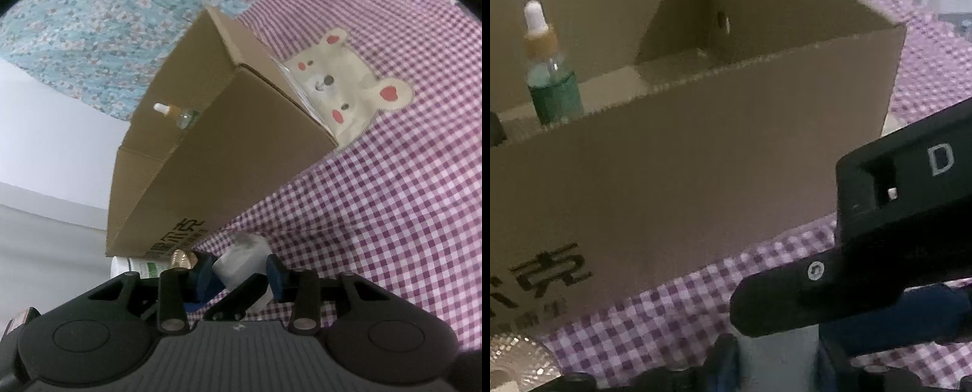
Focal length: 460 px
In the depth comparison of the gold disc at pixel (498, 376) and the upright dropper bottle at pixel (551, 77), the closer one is the gold disc.
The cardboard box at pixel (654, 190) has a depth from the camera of 0.18 meters.
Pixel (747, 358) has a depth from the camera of 0.12 meters.
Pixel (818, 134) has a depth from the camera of 0.20 meters.
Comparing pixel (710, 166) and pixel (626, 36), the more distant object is pixel (626, 36).
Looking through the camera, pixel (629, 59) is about 0.36 meters away.
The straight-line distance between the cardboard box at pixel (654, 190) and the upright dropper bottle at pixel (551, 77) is 0.13 meters.
